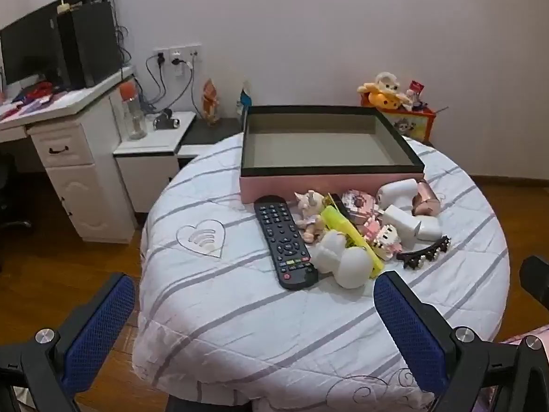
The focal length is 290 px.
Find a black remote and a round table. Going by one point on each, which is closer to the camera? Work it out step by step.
Black remote: pixel (284, 241), depth: about 34.6 cm
Round table: pixel (259, 327), depth: about 26.6 cm
Compare the depths: 26.6 < 34.6
Closer to the camera: round table
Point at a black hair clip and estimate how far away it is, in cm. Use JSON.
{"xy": [422, 252], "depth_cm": 31.4}
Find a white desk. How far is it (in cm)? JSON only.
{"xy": [72, 145], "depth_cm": 96.8}
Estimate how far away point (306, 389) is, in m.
0.218
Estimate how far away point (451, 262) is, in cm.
30.4
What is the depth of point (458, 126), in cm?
135.8
